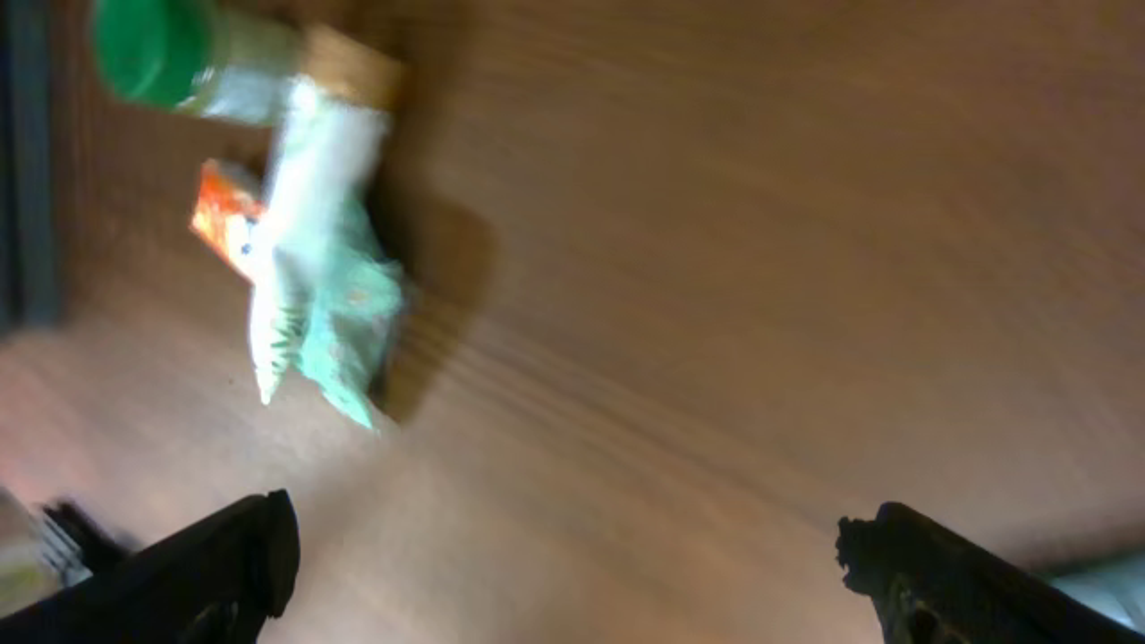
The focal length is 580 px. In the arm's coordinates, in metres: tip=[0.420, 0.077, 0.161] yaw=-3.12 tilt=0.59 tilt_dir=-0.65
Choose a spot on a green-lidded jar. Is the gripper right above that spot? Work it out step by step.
Green-lidded jar: at (197, 59)
Where the gripper would land: (757, 378)
Offset right in the image ≈ -0.275 m
Offset up in the image ≈ 0.153 m
Image right, in the arm's axes = (cos(yaw), sin(yaw)) = (cos(-3.12), sin(-3.12)) = (-1.000, -0.022)
Image up, in the arm's axes = (-sin(yaw), cos(yaw)) = (0.022, -1.000)
Move = offset right × image right + offset up × image up = -0.275 × (-1.000, -0.022) + 0.153 × (0.022, -1.000) = (0.278, -0.147) m
New position = tip + move = (0.420, 0.077) + (0.278, -0.147) = (0.698, -0.070) m
Length of the move = √(0.278² + (-0.147)²) = 0.314 m
Lined up (within 0.02 m)? 0.314 ≥ 0.02, so no
